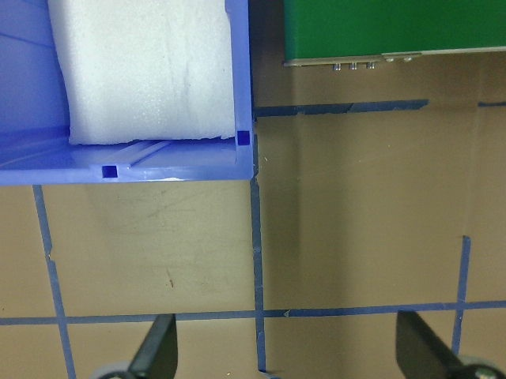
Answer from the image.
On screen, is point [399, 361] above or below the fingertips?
below
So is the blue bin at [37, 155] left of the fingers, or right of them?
left
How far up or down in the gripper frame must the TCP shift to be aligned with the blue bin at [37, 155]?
2.7 inches up
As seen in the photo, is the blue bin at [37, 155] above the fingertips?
yes
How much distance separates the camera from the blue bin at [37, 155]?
12.2 inches
